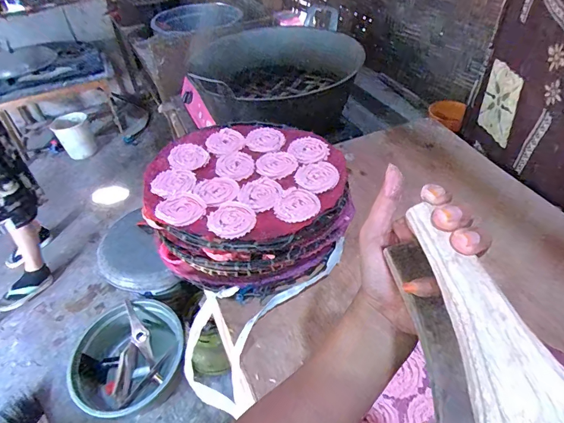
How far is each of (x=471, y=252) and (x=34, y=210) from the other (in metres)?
1.831

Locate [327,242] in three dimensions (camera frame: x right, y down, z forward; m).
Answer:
(0.073, 0.049, 0.608)

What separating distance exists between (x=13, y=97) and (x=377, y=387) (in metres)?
2.703

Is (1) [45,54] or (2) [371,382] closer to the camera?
(2) [371,382]

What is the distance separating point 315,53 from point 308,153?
537 mm

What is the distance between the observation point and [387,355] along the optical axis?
0.976 ft

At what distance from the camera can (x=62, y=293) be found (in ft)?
5.549

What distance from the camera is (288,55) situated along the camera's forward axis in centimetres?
111.6

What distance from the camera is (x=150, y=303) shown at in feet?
4.893

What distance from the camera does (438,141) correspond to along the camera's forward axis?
872 mm

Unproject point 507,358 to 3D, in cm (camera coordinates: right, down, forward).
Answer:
(11.5, 7.5, 19.3)

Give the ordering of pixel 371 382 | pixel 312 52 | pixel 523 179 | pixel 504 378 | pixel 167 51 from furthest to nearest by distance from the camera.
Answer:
pixel 167 51
pixel 312 52
pixel 523 179
pixel 371 382
pixel 504 378

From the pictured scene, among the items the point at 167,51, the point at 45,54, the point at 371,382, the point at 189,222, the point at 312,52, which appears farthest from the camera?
the point at 45,54

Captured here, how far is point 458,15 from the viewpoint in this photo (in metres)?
0.981

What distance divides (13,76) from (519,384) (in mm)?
2717

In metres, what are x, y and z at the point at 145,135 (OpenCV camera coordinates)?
(-1.005, -0.564, 2.740)

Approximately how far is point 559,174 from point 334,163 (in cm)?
42.6

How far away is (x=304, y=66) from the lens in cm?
112.6

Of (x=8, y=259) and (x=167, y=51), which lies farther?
(x=8, y=259)

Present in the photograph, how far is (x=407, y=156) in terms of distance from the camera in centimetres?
81.7

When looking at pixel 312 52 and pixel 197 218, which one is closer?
pixel 197 218

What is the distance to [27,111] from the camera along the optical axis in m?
2.405

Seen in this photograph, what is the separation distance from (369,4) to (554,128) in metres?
0.842
